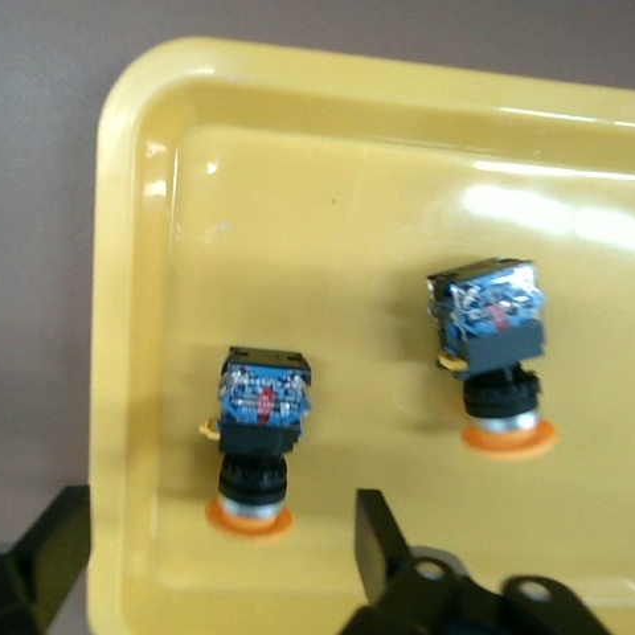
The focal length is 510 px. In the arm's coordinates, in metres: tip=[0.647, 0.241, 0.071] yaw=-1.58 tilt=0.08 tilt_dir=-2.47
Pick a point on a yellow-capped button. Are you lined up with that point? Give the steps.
Yellow-capped button: pixel (259, 430)
Going straight down, the gripper lands at: (227, 446)
Gap right in the picture ≈ 0.013 m
Gap up in the picture ≈ 0.007 m
Picture right, in the arm's axes = (cos(yaw), sin(yaw)) = (cos(-1.58), sin(-1.58)) = (-0.009, -1.000)
Picture up, in the arm's axes = (-sin(yaw), cos(yaw)) = (1.000, -0.009)
Move = gap right · picture right + gap up · picture up = 0.013 · (-0.009, -1.000) + 0.007 · (1.000, -0.009) = (0.007, -0.013) m
New position = tip + move = (0.647, 0.241) + (0.007, -0.013) = (0.654, 0.228) m
Length of the move = √(0.007² + (-0.013)²) = 0.015 m
Lined up (within 0.02 m)? 0.015 < 0.02, so yes
